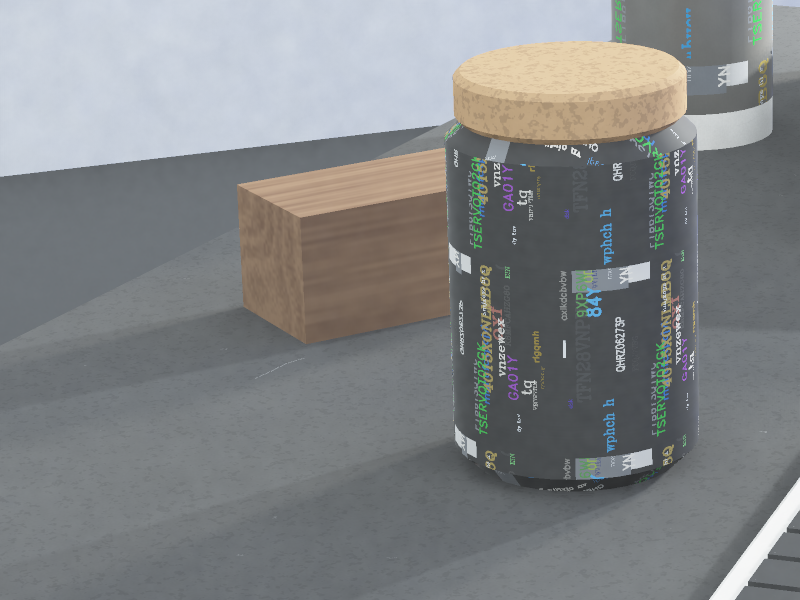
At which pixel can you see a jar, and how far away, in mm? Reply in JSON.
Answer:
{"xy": [573, 264], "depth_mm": 887}

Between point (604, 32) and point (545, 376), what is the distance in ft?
13.402

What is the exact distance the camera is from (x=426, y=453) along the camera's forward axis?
3.114 ft

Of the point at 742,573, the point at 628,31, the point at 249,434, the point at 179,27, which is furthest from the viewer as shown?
the point at 179,27

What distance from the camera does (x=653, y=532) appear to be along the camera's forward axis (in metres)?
0.882

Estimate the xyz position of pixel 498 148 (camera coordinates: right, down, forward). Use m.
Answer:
(0.028, -0.043, 0.887)

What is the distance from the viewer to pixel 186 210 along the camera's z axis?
14.763ft

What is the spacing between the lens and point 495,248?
89.4cm

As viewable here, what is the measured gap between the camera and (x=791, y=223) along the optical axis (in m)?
1.166

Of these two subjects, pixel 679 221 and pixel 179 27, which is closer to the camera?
pixel 679 221

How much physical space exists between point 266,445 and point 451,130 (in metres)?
0.121

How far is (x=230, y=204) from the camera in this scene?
4.521 metres

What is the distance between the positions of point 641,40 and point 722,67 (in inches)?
1.37

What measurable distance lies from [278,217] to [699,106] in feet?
0.887

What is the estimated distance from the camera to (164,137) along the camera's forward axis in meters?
4.774

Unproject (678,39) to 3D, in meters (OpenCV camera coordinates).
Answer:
(0.113, -0.106, 1.255)

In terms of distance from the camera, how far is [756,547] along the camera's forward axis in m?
0.833

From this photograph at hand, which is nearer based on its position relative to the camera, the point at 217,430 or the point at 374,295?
the point at 217,430
